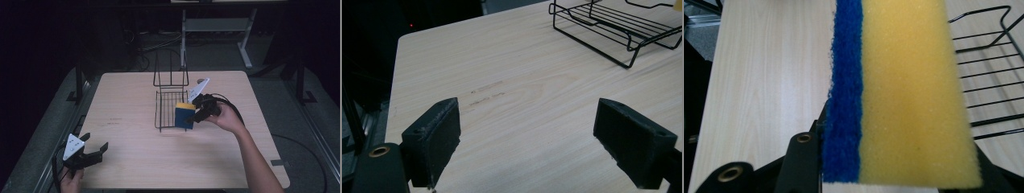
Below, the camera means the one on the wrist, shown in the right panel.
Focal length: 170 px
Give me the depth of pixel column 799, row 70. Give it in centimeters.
About 25.6 centimeters

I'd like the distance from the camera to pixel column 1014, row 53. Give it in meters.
About 0.251 meters

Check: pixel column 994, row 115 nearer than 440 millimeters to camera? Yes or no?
Yes

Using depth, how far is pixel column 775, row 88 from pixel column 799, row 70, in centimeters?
About 4.3 centimeters

